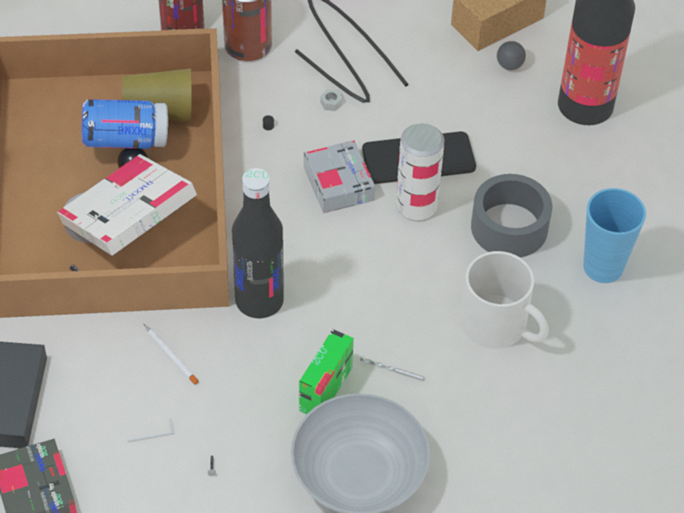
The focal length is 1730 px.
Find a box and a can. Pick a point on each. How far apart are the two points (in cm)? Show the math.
Box: at (126, 204), depth: about 211.3 cm
Can: at (420, 171), depth: about 211.9 cm
Offset in the image plane: about 36.1 cm
Depth offset = 211.9 - 211.3 = 0.6 cm
Total distance = sqrt(offset in the image plane^2 + depth offset^2) = sqrt(36.1^2 + 0.6^2) = 36.1 cm
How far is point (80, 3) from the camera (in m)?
2.423
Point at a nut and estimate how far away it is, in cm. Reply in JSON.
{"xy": [331, 104], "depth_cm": 230.1}
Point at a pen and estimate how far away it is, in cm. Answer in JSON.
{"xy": [172, 355], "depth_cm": 206.2}
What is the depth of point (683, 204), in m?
2.227
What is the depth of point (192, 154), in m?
2.257
